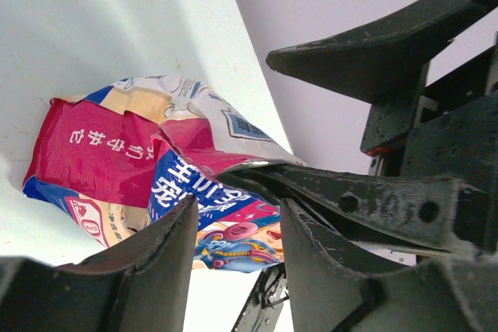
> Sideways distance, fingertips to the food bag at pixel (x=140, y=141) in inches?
Left 3.7 inches
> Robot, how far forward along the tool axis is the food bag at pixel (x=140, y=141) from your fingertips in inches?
4.6 inches
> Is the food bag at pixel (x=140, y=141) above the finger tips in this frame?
Yes
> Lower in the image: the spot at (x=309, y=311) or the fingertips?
The spot at (x=309, y=311)
